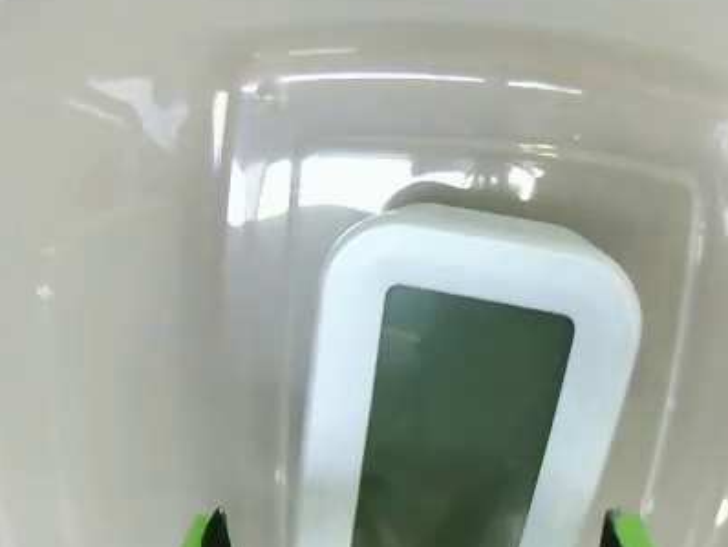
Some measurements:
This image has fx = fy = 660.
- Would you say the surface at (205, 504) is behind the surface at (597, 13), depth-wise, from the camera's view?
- yes
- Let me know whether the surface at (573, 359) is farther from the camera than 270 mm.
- no
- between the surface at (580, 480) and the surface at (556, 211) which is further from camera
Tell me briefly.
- Farther: the surface at (556, 211)
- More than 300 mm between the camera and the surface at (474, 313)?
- no
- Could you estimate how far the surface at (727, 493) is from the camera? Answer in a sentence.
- The surface at (727, 493) sits about 181 mm away.
